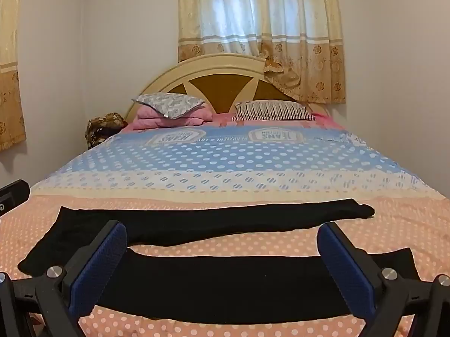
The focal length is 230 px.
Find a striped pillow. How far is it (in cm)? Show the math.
Pixel: (255, 109)
Opposite edges: (236, 110), (306, 110)
Span in the image = 306 - 236 = 70 px
True span ≈ 53.3 cm
Depth = focal length * true span / span in the image = 230 * 53.3 / 70 = 175.1 cm
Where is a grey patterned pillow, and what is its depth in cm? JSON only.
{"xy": [173, 106], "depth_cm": 156.8}
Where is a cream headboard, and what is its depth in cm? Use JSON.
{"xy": [228, 79], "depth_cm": 191.8}
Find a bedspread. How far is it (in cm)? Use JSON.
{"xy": [209, 165], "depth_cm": 89.4}
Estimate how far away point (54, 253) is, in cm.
39.1
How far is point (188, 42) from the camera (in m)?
1.87
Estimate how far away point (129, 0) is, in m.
1.77
